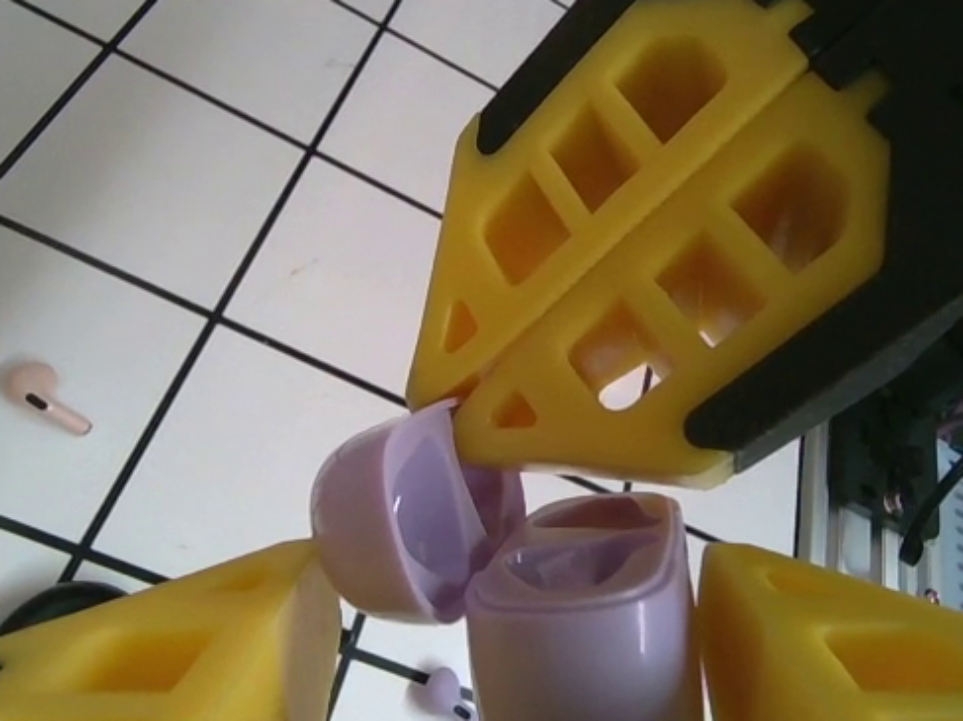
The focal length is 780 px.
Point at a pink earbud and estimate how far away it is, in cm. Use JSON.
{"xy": [30, 384], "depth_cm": 27.7}
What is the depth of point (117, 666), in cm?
6.8
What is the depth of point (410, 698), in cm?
28.9
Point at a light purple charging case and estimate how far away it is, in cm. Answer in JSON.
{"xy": [443, 558], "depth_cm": 8.3}
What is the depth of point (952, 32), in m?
0.069
